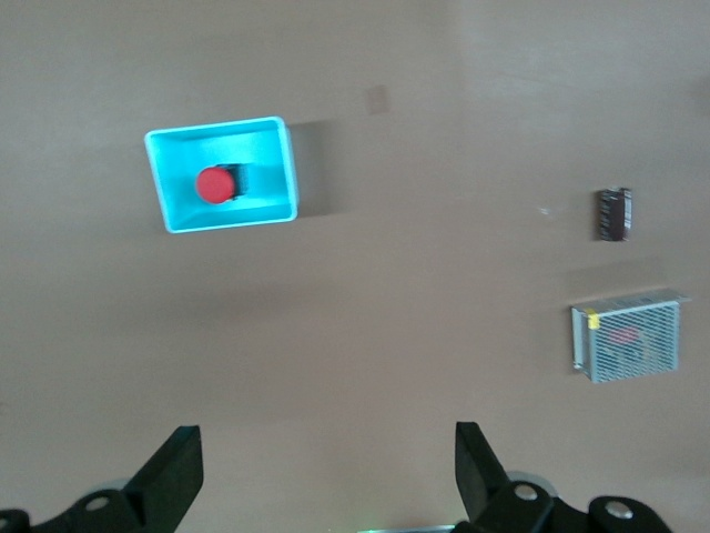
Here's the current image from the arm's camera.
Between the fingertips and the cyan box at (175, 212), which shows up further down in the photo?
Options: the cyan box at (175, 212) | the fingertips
the fingertips
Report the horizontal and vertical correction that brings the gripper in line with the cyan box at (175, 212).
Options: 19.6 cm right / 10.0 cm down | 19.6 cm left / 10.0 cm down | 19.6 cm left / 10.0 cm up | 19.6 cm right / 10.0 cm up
19.6 cm left / 10.0 cm up
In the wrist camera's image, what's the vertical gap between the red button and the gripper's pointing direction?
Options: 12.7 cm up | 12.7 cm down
12.7 cm up
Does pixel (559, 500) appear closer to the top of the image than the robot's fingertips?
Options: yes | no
no
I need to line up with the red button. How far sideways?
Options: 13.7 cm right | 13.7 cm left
13.7 cm left
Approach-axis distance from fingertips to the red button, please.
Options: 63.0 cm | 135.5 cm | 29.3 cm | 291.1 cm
29.3 cm
